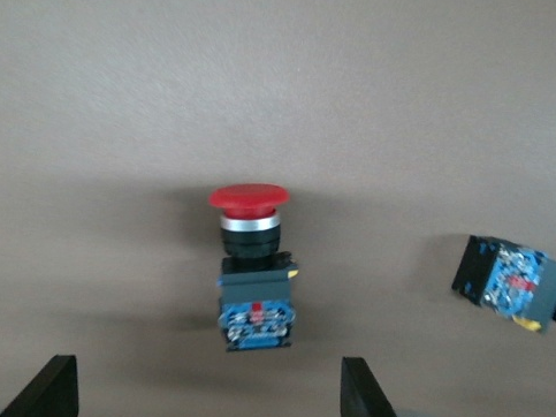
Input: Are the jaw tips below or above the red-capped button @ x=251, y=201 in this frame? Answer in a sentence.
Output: The jaw tips appear below the red-capped button @ x=251, y=201 in the frame.
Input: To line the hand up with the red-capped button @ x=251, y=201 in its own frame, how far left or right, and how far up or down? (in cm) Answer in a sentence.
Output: The sideways and vertical offset from the gripper's axis to the red-capped button @ x=251, y=201 is 1.6cm to the right and 5.7cm up.
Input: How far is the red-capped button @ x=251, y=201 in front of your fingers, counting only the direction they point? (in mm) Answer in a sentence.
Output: The red-capped button @ x=251, y=201 lies ahead of the gripper tips, along the gripper axis, by 45mm.
